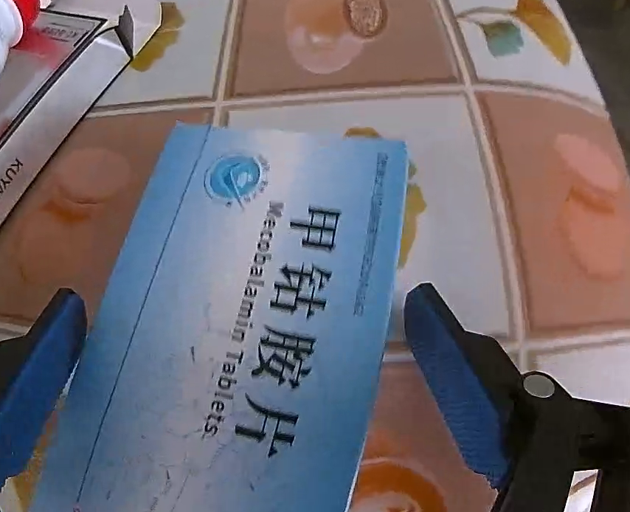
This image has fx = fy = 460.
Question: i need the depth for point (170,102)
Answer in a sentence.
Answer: Point (170,102) is at a depth of 0.171 meters.

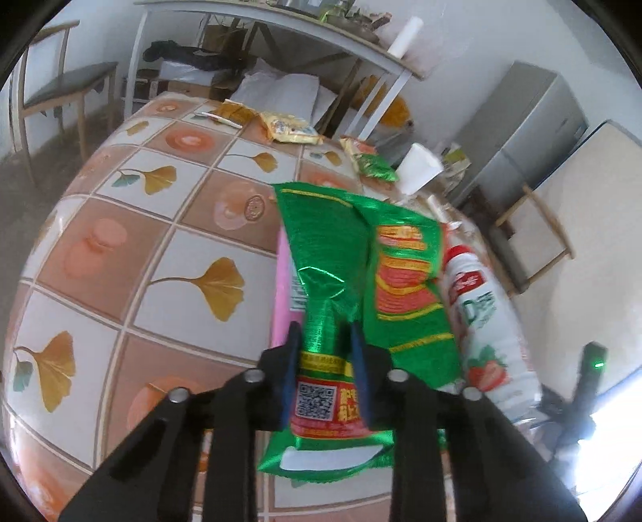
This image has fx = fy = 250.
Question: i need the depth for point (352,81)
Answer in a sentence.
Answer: Point (352,81) is at a depth of 1.207 meters.

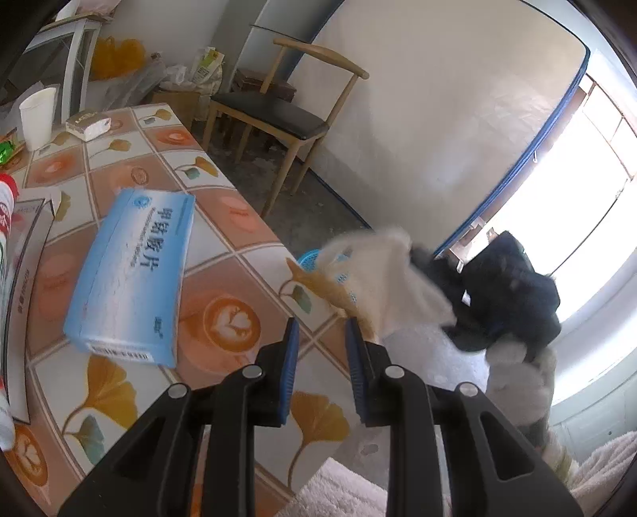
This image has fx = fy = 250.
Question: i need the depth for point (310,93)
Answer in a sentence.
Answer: Point (310,93) is at a depth of 1.230 meters.

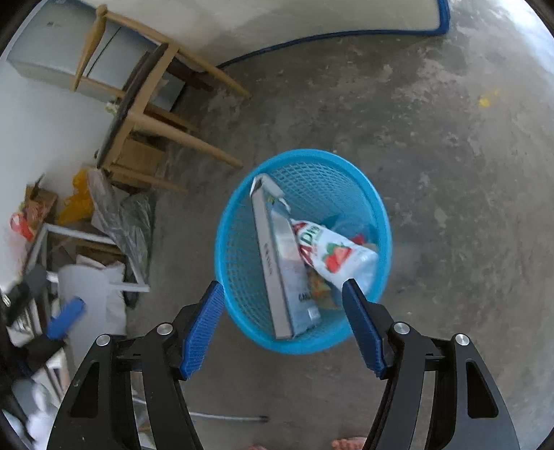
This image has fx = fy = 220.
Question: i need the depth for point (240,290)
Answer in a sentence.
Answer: Point (240,290) is at a depth of 0.326 meters.

